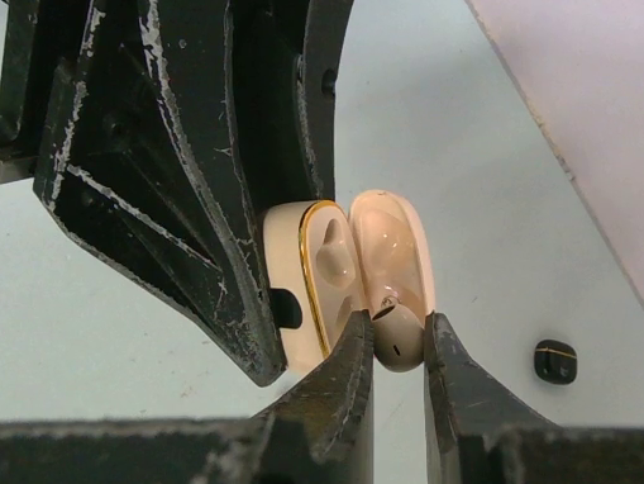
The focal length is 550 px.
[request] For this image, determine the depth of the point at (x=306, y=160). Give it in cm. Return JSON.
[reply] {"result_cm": 16.4}
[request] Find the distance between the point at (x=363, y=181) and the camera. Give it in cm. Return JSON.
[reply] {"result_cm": 52.3}
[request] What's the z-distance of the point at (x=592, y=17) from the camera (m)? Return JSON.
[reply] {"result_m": 0.573}
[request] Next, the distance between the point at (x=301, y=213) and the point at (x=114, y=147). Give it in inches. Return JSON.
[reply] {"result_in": 2.1}
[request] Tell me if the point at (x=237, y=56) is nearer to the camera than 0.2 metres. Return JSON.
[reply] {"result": true}
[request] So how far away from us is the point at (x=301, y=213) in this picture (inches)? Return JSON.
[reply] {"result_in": 5.7}
